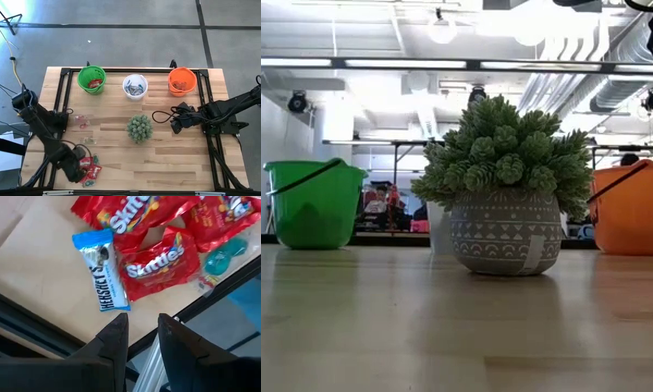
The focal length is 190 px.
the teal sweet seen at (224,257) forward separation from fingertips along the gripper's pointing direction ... 9 cm.
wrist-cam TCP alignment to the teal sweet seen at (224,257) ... Right 8 cm / up 2 cm.
